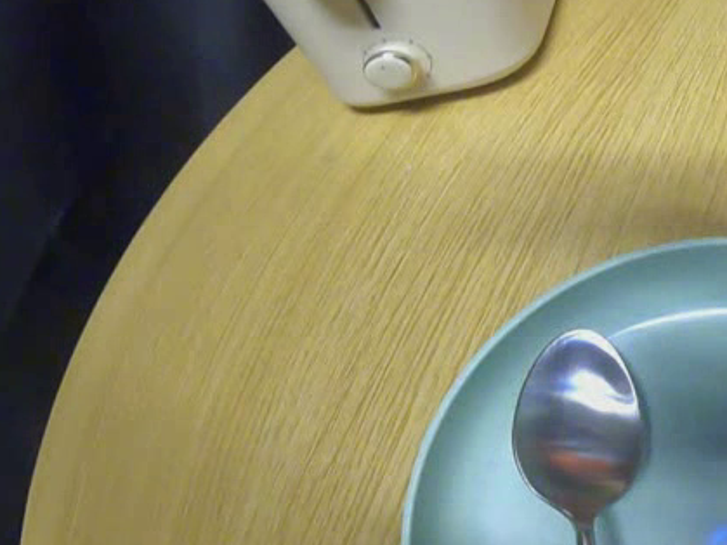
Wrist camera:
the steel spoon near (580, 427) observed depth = 0.146 meters.
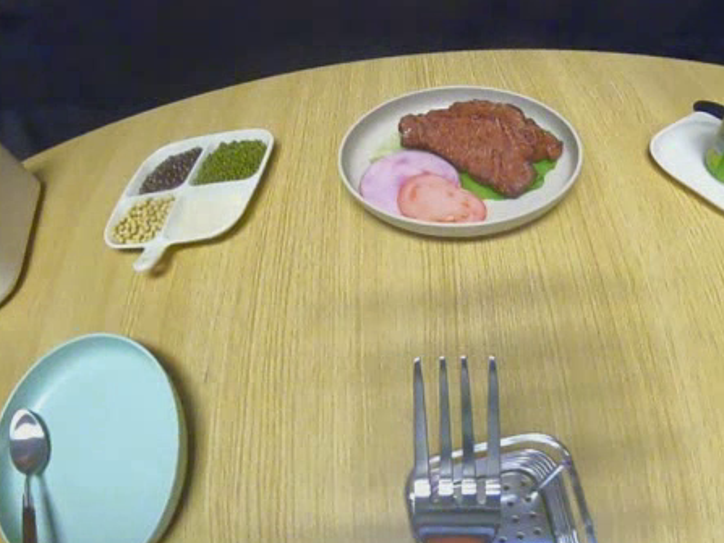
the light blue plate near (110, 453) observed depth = 0.342 meters.
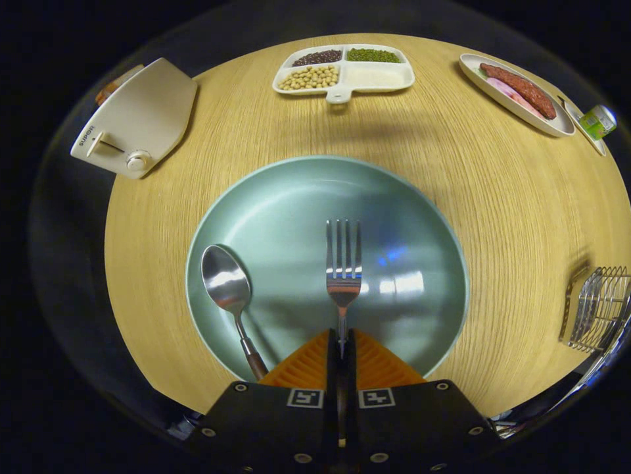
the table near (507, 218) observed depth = 0.129 meters.
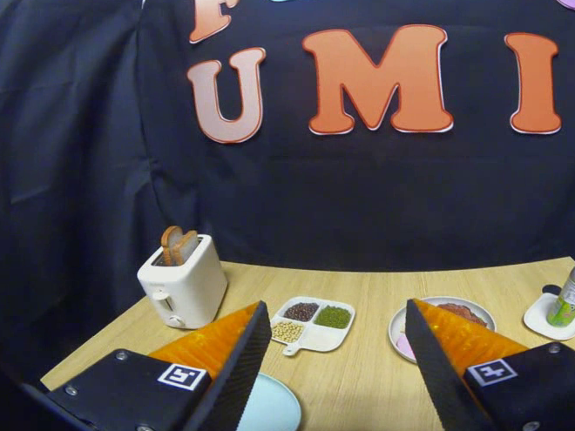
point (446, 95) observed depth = 0.523 meters.
